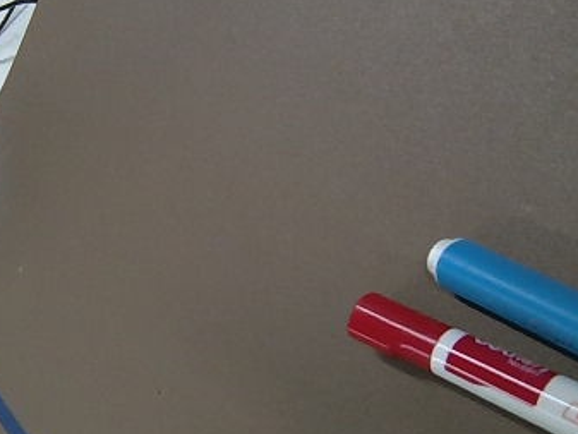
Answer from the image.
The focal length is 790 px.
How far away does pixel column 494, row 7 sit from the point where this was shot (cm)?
26.3 centimeters
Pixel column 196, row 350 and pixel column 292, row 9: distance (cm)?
13.8 centimeters
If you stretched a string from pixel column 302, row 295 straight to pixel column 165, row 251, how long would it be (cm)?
7.7 centimeters
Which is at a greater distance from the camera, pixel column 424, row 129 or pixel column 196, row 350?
Pixel column 196, row 350
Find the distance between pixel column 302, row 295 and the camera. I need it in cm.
28.4 centimeters
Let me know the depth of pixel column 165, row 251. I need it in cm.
33.3 centimeters
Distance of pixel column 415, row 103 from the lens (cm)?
27.3 centimeters
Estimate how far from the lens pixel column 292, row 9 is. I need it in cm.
31.7 centimeters
